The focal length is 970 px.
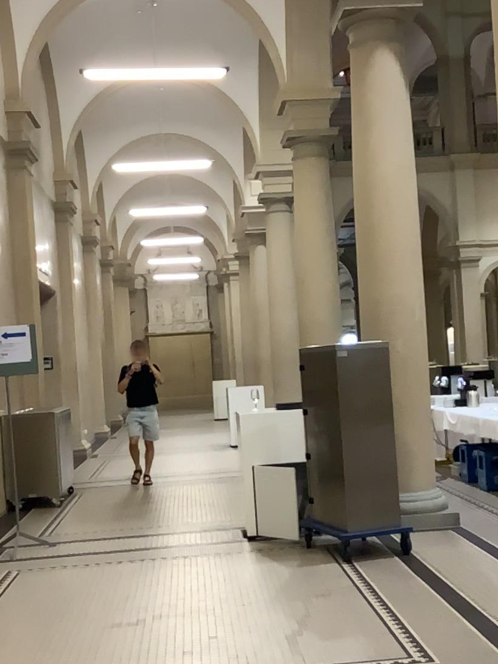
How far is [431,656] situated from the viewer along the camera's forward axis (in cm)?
433

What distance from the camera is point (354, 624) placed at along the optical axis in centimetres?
486

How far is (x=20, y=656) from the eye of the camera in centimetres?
468

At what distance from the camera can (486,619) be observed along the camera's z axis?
15.9ft
